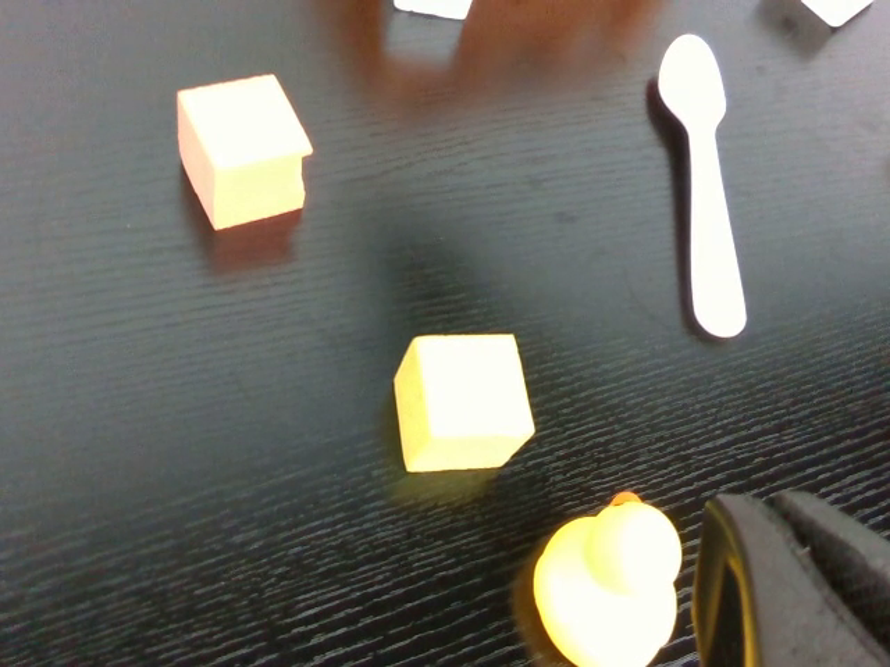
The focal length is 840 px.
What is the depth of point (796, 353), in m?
0.373
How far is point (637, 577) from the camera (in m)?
0.255
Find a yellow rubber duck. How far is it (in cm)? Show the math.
Pixel: (609, 584)
Edges: (533, 580), (675, 580)
Span in the image = 675 - 533 = 142 px
Actual span ~ 4.6 cm
Depth = focal length * actual span / span in the image = 840 * 4.6 / 142 = 27.2 cm
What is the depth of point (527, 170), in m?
0.387
